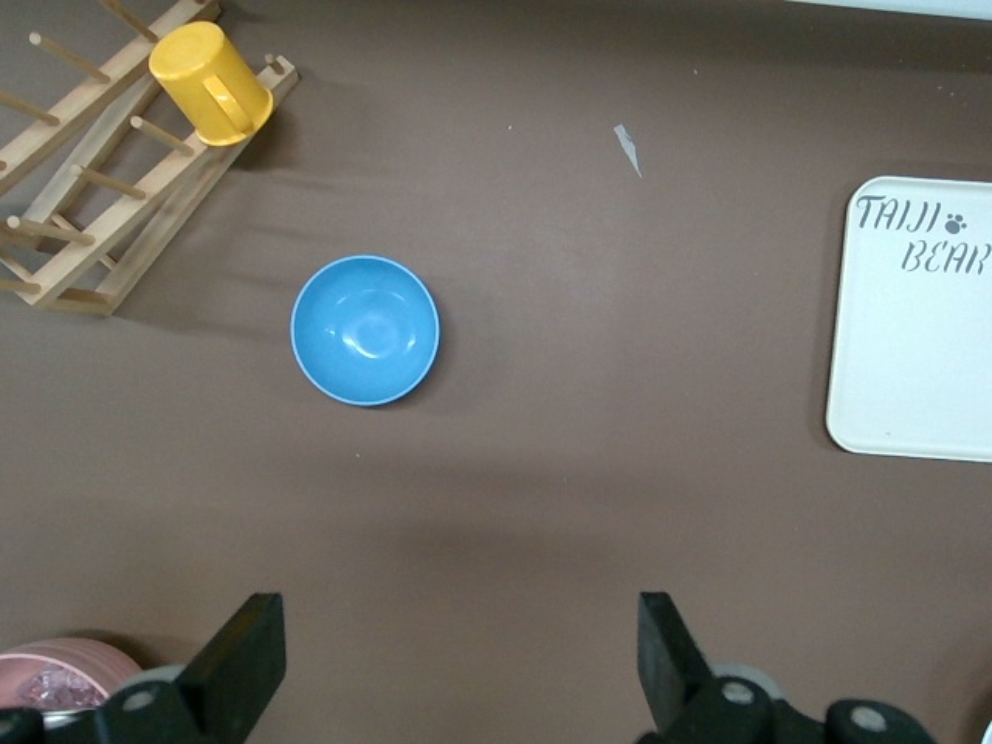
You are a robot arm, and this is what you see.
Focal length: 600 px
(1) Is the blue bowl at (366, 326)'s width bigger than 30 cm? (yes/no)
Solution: no
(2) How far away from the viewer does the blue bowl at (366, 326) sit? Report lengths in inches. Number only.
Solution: 22.7
